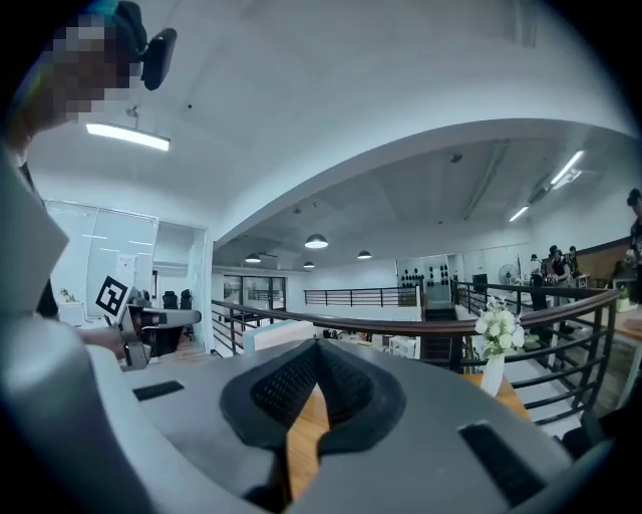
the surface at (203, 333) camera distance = 2.2 m
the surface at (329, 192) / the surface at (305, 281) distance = 5.9 m
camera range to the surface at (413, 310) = 5.4 m
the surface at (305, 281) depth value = 8.5 m
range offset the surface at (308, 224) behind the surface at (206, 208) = 2.7 m
